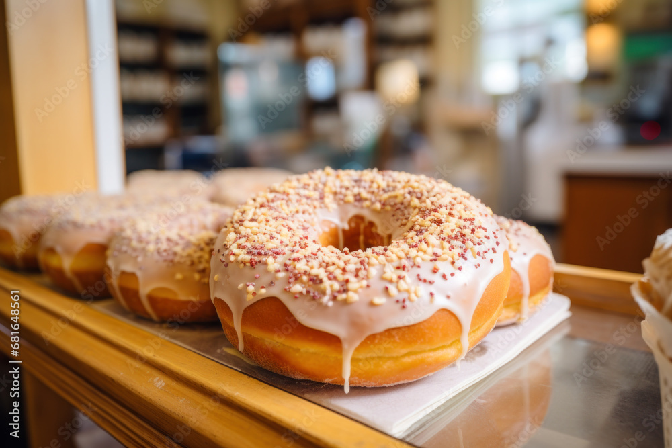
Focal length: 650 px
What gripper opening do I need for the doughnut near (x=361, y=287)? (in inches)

3.9 inches.

